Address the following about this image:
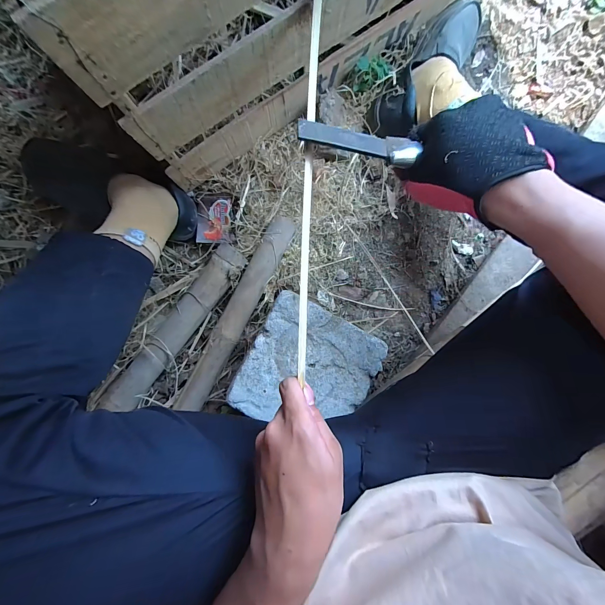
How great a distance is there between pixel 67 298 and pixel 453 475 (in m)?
0.42

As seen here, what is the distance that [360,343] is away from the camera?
45.1 centimetres

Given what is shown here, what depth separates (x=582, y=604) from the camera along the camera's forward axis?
158mm

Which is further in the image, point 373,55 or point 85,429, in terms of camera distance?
point 373,55

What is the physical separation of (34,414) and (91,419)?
40 mm

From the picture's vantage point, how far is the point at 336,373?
1.462ft

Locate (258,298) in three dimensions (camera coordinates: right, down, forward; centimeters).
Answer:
(-7.9, -0.7, 51.5)

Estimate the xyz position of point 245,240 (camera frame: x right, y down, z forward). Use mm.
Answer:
(-106, -115, 533)

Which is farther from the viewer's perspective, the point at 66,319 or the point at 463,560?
the point at 66,319

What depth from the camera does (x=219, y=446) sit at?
27.8 centimetres

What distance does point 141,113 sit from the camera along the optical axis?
319 millimetres

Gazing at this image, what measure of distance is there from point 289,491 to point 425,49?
64.0cm

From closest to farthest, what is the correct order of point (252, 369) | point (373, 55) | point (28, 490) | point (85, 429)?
1. point (28, 490)
2. point (85, 429)
3. point (252, 369)
4. point (373, 55)

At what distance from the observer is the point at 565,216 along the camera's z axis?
8.84 inches

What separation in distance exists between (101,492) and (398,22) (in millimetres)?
697

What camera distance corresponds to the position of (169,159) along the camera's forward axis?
1.401 ft

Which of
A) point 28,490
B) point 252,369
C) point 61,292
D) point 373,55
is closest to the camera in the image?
point 28,490

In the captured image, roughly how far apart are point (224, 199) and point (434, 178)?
1.205 feet

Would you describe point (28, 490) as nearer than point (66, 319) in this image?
Yes

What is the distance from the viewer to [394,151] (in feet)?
0.93

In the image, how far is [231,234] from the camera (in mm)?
528

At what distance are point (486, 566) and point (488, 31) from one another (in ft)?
2.63

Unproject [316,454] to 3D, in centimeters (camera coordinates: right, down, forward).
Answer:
(1.1, 11.8, 22.3)
